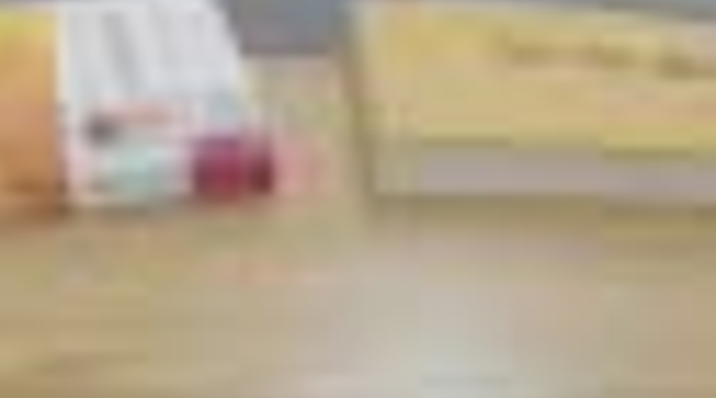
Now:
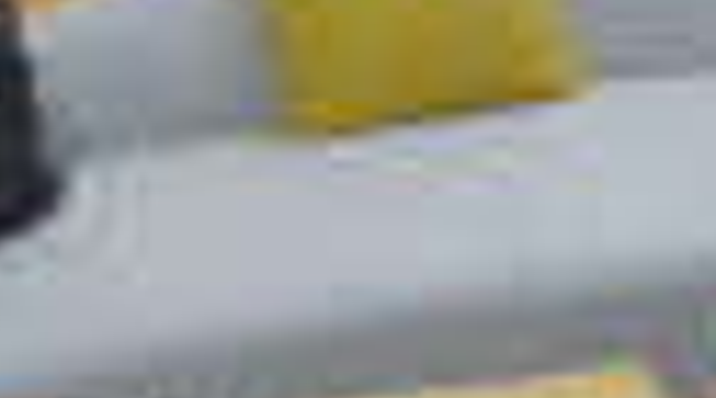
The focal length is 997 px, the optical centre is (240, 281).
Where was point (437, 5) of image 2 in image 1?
out of view
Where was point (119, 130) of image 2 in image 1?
out of view
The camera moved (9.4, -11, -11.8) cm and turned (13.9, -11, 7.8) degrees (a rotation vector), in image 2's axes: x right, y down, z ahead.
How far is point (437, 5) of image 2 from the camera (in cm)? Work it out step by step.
Same point in image 1: out of view, so can't triangulate
Estimated depth ≈ 122.5 cm
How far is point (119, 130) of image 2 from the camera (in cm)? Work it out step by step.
Same point in image 1: out of view, so can't triangulate
Estimated depth ≈ 140.0 cm
